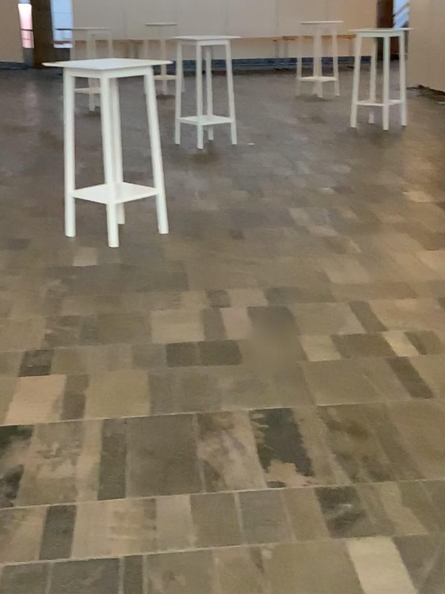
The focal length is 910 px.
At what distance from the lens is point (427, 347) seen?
4207 mm

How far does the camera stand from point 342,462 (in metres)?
3.22

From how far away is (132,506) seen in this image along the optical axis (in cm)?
298

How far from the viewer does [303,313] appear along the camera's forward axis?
4.66 metres

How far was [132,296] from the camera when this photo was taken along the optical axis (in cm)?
495

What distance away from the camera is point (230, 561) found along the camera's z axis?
8.82 feet

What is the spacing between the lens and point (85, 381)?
3.93 m

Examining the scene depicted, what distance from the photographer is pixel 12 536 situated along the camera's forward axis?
2.83m

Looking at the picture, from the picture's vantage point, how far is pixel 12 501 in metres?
3.01
